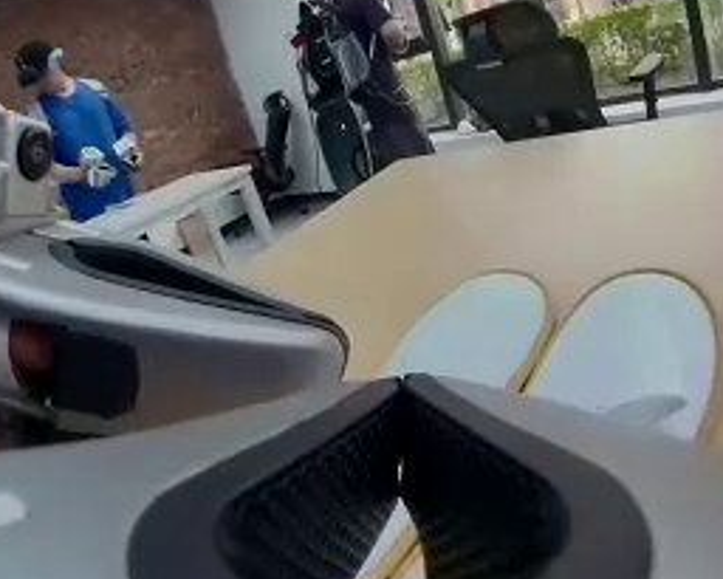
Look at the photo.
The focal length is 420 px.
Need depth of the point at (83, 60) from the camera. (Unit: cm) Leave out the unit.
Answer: 274.5
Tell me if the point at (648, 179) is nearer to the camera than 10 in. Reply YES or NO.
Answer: NO
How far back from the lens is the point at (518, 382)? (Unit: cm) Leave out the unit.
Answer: 26.2
